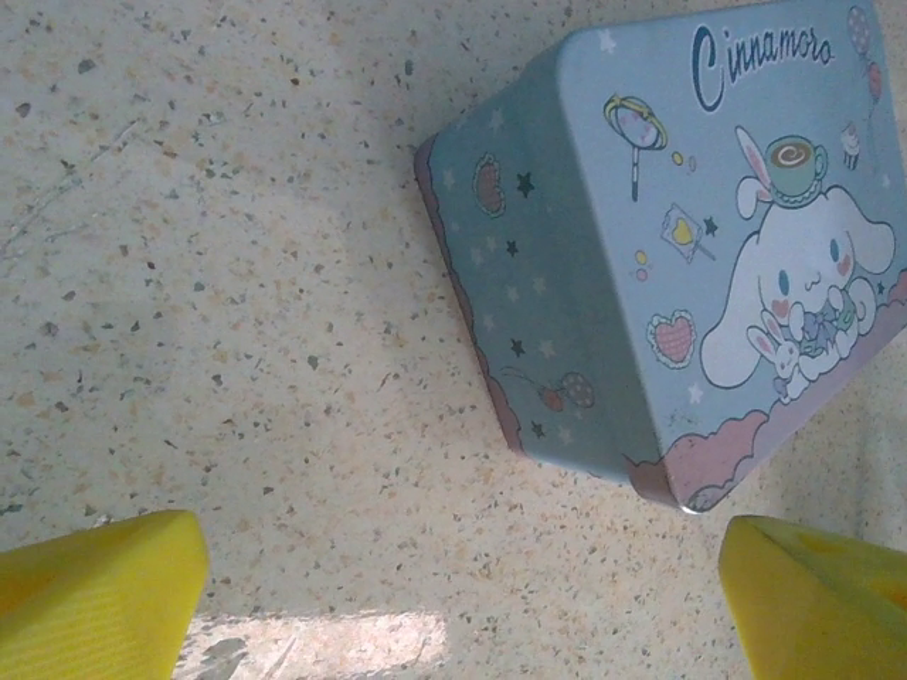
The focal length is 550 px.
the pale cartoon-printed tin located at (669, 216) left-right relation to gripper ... Right
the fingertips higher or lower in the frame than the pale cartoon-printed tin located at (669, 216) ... Lower
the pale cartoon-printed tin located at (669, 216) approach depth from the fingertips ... 7.5 centimeters
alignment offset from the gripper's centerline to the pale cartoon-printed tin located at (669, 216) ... 5.3 centimeters to the right, 3.7 centimeters up
